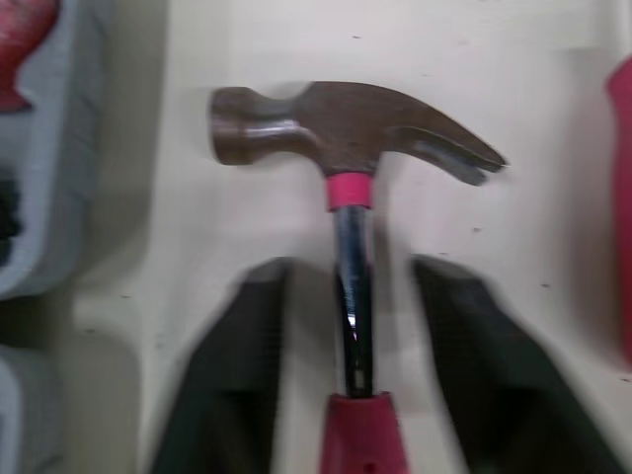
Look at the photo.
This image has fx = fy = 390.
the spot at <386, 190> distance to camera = 0.110 metres.
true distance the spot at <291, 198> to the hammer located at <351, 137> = 0.025 metres.
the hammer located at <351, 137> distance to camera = 0.093 metres.
